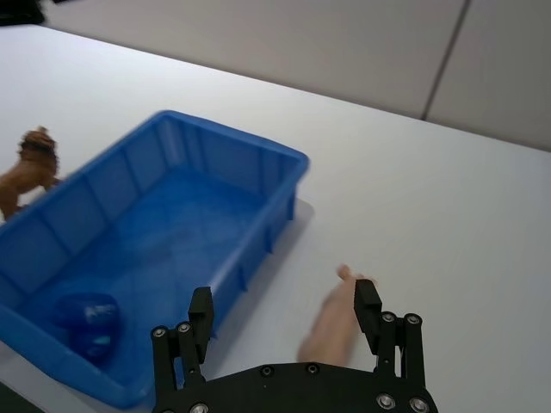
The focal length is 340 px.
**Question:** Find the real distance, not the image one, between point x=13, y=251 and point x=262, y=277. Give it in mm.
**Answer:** 203

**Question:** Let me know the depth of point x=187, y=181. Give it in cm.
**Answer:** 39.6

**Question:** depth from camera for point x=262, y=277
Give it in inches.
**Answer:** 12.4

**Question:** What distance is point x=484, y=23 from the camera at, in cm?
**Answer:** 39.6

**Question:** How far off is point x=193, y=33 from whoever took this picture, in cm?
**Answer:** 59.2

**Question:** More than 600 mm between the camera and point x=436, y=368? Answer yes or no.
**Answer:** No.

